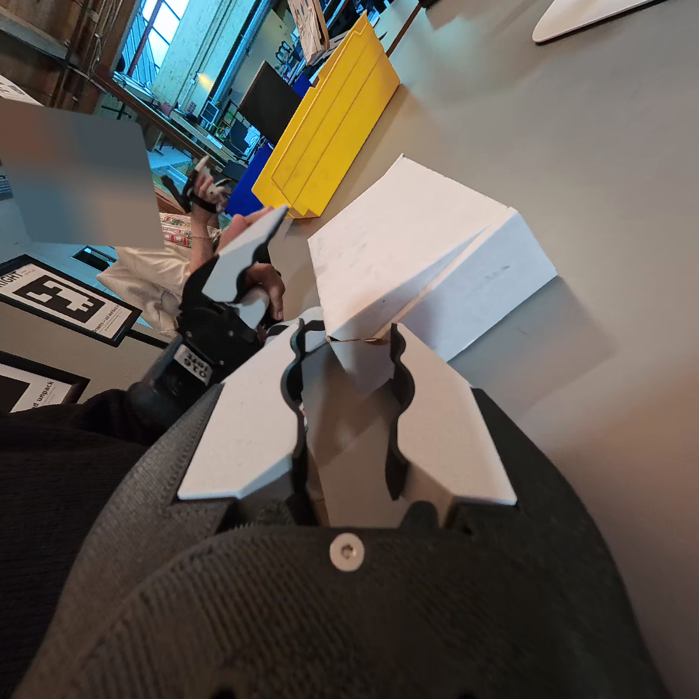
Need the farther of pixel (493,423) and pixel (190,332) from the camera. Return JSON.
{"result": "pixel (190,332)"}
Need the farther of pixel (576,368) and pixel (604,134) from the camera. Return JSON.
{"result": "pixel (604,134)"}
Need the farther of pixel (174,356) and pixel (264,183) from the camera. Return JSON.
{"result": "pixel (264,183)"}
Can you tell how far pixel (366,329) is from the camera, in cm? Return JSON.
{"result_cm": 16.1}
